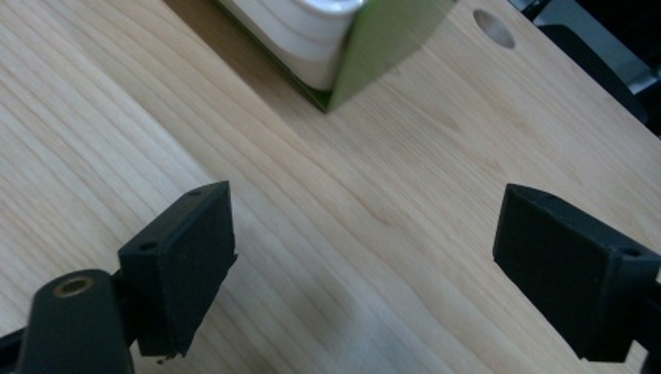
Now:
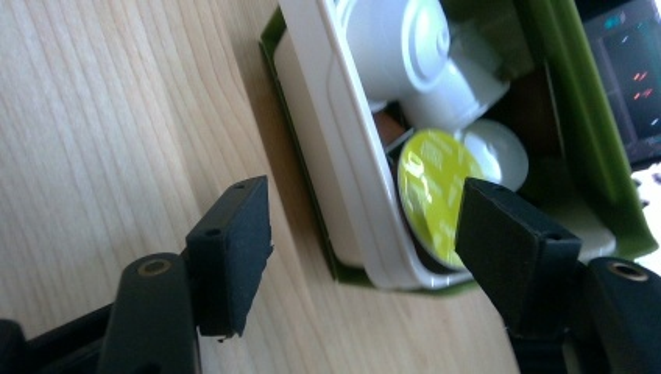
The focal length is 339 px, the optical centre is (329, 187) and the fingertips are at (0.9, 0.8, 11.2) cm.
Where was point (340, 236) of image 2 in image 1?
[297, 64]
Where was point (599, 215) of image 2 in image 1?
out of view
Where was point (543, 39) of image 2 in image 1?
out of view
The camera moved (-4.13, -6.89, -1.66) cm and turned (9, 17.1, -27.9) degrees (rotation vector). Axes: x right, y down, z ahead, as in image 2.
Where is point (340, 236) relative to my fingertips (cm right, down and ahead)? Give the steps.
Same point in image 1: (297, 64)
Lens distortion: small
Corrected for the turn = (297, 64) rotated by (-9, -17.1, 27.9) degrees = (248, 91)
Disparity in y = 91 − 236 = -145 px
Pixels from centre = 91 − 187 = -96 px
Depth = (focal length × move down − pixels from centre × move ahead) ÷ disparity = (339 × (-6.89) − (-96) × (-1.66)) ÷ (-145) = (-2335.71 − 159.36) ÷ (-145) = -2495.07 ÷ (-145) = 17.2 cm
Right of the camera = (x − centre x) × depth ÷ focal length = (340 − 329) × 17.2 ÷ 339 = 0.6 cm
Down from the camera = (y − centre y) × depth ÷ focal length = (236 − 187) × 17.2 ÷ 339 = 2.5 cm
Offset = (right, down, depth) − fingertips = (0.6, 2.5, 17.2) − (0.9, 0.8, 11.2) = (-0.3, 1.7, 6.0) cm
Between the fingers? no
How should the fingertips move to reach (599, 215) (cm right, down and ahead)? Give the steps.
Same point in image 1: out of view, so can't triangulate
Depth by eye ≈ 12.1 cm
Right of the camera ≈ 9.8 cm
Down from the camera ≈ 1.0 cm
Offset = (right, down, depth) − fingertips = (9.8, 1.0, 12.1) − (0.9, 0.8, 11.2) = (8.9, 0.2, 0.9) cm
Between the fingers? no
